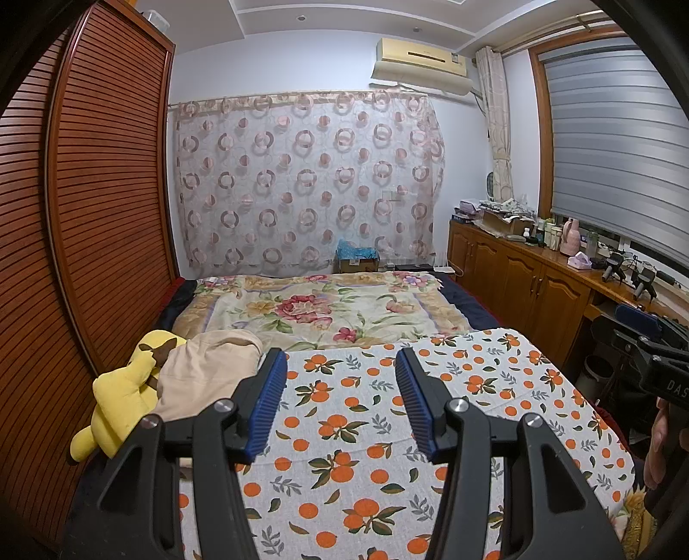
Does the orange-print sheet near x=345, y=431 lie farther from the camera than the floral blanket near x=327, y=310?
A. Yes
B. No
B. No
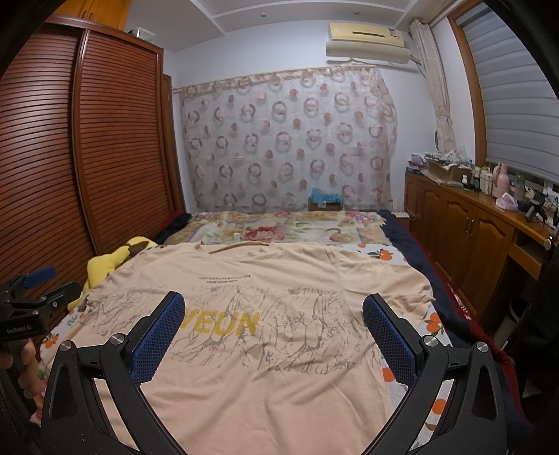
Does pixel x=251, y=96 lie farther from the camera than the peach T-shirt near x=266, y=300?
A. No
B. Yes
B. Yes
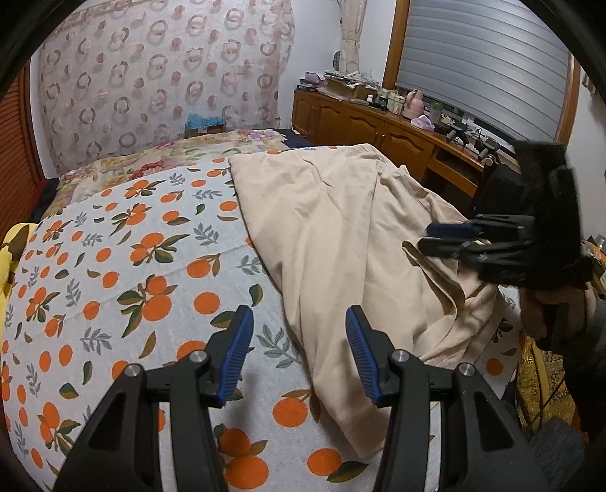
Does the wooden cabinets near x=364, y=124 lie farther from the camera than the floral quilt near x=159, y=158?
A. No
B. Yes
B. Yes
